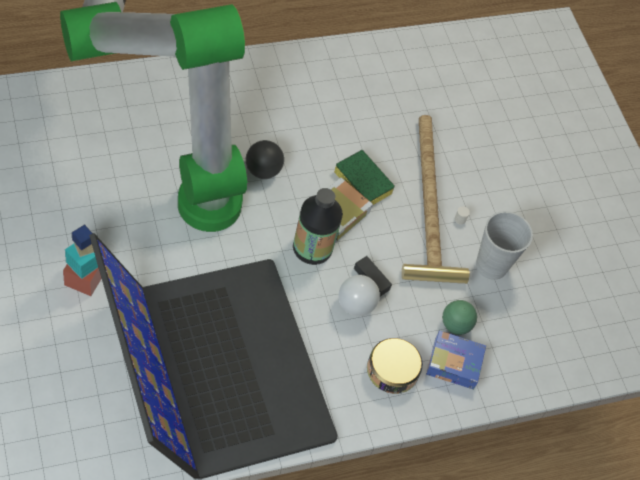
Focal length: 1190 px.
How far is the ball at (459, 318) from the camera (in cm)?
192.5
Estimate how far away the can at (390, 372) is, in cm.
192.6
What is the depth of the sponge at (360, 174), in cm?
216.0
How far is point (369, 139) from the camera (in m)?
2.13
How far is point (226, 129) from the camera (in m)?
1.85
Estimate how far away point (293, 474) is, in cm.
262.6
